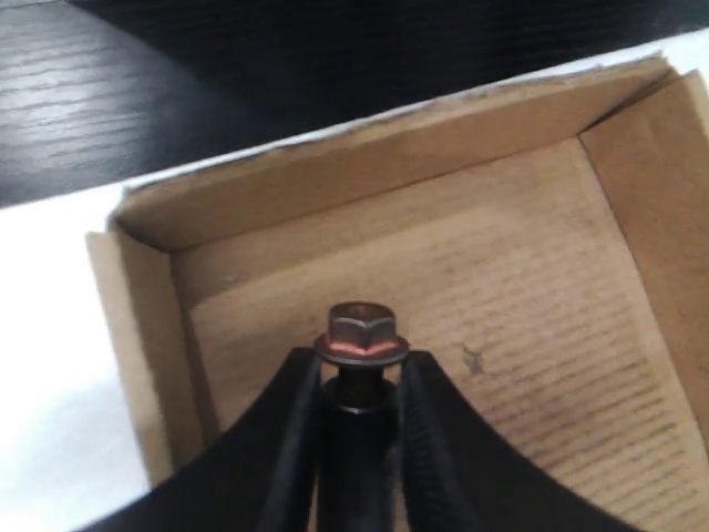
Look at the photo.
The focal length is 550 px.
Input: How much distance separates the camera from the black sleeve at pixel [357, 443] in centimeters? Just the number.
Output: 10.5
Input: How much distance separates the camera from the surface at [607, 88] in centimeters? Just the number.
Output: 15.0
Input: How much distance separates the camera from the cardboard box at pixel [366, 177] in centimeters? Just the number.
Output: 15.0
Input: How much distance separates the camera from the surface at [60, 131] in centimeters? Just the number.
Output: 15.5
